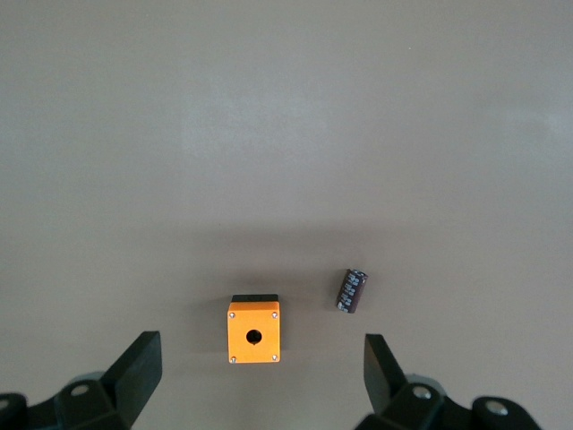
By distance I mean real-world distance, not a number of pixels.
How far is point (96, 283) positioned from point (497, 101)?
2.186 ft

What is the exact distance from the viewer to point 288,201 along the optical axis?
0.521 meters

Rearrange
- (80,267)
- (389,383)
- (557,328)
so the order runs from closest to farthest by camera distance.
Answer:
1. (389,383)
2. (80,267)
3. (557,328)

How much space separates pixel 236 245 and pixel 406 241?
26.4 centimetres

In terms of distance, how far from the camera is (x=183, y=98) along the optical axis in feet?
1.612

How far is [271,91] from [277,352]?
0.370 meters

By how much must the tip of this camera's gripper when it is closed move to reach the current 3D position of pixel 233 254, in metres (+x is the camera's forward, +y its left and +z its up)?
(0.364, 0.074, 0.001)

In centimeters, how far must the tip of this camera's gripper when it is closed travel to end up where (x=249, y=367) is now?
43.7

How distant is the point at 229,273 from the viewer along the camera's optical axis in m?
0.532

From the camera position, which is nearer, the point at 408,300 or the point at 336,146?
the point at 336,146

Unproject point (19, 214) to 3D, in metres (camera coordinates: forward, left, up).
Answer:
(0.501, 0.394, 0.003)

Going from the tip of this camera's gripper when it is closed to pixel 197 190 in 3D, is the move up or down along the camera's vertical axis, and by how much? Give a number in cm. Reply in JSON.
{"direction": "up", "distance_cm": 9.8}

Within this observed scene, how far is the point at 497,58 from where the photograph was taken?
0.508 metres

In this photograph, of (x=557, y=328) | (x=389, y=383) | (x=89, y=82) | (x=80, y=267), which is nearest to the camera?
(x=389, y=383)

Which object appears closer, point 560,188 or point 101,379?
point 101,379

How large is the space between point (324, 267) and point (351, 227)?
0.074 m

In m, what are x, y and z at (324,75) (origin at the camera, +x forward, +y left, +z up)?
(0.498, -0.052, 0.203)

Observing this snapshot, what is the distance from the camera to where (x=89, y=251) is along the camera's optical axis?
0.515 m

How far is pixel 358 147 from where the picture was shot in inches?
20.30

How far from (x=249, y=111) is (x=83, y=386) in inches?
17.36

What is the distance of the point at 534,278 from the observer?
22.14 inches

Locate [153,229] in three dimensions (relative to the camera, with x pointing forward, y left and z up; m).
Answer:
(0.516, 0.202, -0.020)

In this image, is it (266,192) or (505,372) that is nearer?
(266,192)

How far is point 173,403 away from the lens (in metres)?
0.558

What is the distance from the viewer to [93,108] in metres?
0.486

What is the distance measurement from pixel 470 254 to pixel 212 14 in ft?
1.733

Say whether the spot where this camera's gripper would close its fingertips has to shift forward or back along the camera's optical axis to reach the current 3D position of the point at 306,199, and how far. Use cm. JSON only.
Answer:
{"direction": "forward", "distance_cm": 35.9}
